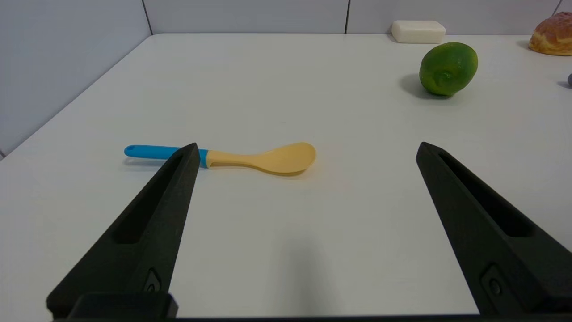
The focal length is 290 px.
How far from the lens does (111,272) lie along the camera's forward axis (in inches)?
2.56

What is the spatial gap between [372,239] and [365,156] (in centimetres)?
9.9

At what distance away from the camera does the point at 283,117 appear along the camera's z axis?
13.61 inches

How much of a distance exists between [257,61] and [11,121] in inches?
12.58

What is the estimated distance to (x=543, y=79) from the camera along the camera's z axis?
1.404ft

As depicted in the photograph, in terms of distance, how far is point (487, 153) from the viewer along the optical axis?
0.967 feet

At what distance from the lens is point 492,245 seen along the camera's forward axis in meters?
0.077

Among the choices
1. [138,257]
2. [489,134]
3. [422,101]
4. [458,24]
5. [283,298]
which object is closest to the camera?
[138,257]

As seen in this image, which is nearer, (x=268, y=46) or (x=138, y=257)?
(x=138, y=257)

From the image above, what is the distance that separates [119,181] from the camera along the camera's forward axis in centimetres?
26.2

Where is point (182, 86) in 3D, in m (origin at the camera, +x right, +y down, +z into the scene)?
(-0.153, -0.111, 0.407)

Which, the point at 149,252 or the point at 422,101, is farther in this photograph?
the point at 422,101

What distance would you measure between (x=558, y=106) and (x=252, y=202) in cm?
40.9

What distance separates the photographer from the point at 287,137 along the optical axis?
31.5 cm

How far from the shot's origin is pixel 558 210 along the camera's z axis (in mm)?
237

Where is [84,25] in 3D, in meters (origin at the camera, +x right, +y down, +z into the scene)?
(-0.288, -0.195, 0.399)

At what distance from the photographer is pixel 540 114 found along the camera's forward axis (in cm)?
35.3

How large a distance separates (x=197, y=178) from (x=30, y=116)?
222 millimetres

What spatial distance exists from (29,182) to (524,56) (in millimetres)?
719

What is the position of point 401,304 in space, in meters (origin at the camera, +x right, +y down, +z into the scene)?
(0.070, 0.088, 0.180)

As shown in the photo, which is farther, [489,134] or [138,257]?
[489,134]

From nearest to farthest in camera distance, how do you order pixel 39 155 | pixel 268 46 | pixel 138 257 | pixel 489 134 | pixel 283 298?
pixel 138 257 → pixel 283 298 → pixel 39 155 → pixel 489 134 → pixel 268 46

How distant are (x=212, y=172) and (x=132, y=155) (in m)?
0.076
